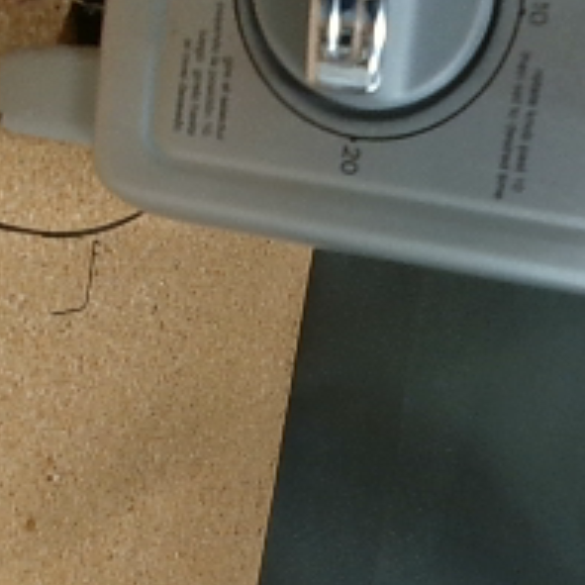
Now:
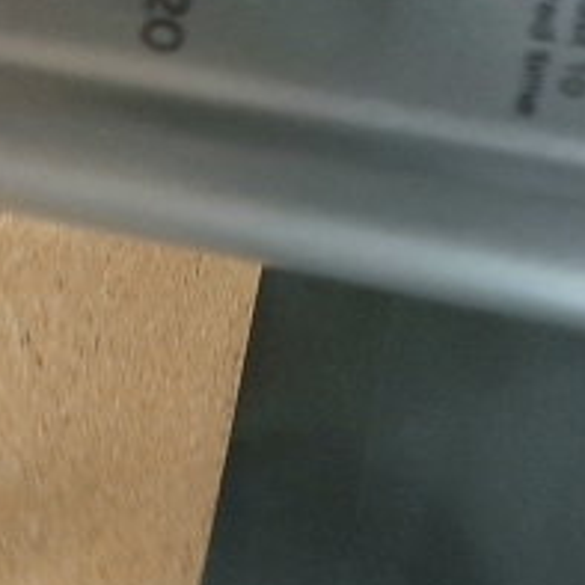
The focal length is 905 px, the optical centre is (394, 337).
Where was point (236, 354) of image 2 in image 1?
[293, 322]
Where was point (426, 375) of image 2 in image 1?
[453, 336]
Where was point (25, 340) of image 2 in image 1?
[153, 309]
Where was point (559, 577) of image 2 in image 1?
[570, 502]
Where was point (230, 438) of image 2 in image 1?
[289, 394]
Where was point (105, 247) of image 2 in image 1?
[204, 237]
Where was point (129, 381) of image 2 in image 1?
[219, 343]
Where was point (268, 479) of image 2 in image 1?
[323, 428]
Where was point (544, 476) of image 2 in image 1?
[555, 418]
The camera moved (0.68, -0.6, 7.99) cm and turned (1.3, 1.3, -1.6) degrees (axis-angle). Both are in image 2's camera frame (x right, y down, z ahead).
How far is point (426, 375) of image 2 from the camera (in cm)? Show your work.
Same point in image 1: (453, 336)
Lens distortion: small
Corrected for the turn = (453, 336) rotated by (-1.3, -1.3, 1.6) degrees = (432, 358)
Disparity in y = 358 - 375 = -17 px
Pixels from centre = 358 - 337 = 21 px
Depth = (focal length * move down - pixels from centre * move ahead) / disparity = (905 * (-0.6) - 21 * 7.99) / (-17) = (-543 - 167.79) / (-17) = -710.79 / (-17) = 41.8 cm
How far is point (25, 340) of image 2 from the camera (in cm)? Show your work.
Same point in image 1: (153, 309)
Lens distortion: small
Corrected for the turn = (153, 309) rotated by (-1.3, -1.3, 1.6) degrees = (132, 322)
Disparity in x = 132 - 25 = 107 px
Pixels from centre = 132 - 394 = -262 px
Depth = (focal length * move right - pixels from centre * move ahead) / disparity = (905 * 0.68 - (-262) * 7.99) / 107 = (615.4 - (-2093.38)) / 107 = 2708.78 / 107 = 25.3 cm
